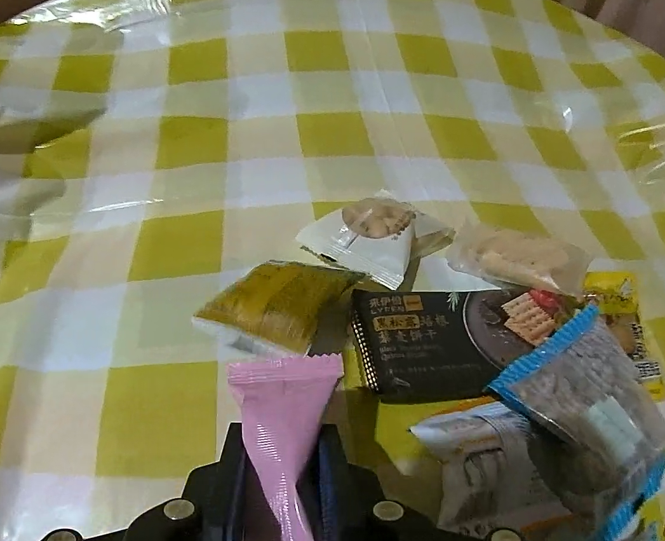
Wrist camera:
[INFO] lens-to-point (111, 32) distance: 309 millimeters
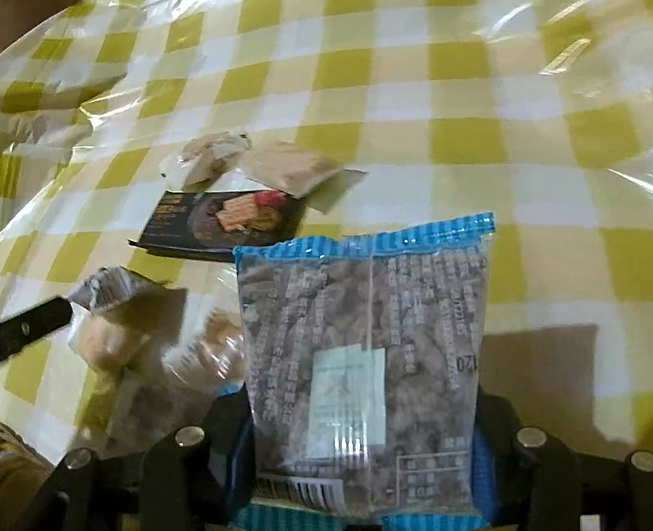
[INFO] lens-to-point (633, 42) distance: 199 millimeters
